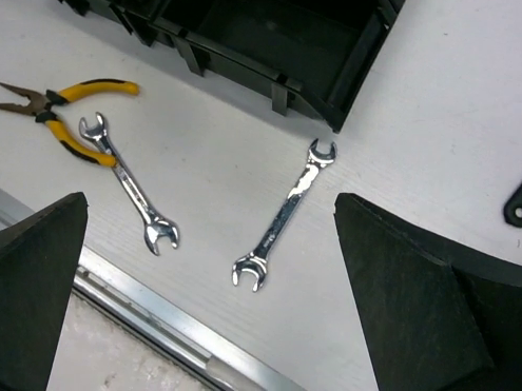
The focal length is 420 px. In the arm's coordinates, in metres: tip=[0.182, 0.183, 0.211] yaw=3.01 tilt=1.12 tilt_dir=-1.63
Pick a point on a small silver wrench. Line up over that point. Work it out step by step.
Small silver wrench: at (254, 264)
Spot straight below the gripper: (251, 236)
Error right in the picture ≈ 0.002 m
Error up in the picture ≈ -0.023 m
Picture right, in the arm's axes = (cos(yaw), sin(yaw)) = (cos(3.01), sin(3.01)) = (-0.991, 0.131)
Picture up, in the arm's axes = (-sin(yaw), cos(yaw)) = (-0.131, -0.991)
Move = error right × picture right + error up × picture up = 0.002 × (-0.991, 0.131) + (-0.023) × (-0.131, -0.991) = (0.001, 0.023) m
Goal = tip + move = (0.182, 0.183) + (0.001, 0.023) = (0.183, 0.206) m
Length of the move = √(0.001² + 0.023²) = 0.023 m
Lined up to begin with (within 0.02 m)? 0.023 ≥ 0.02, so no
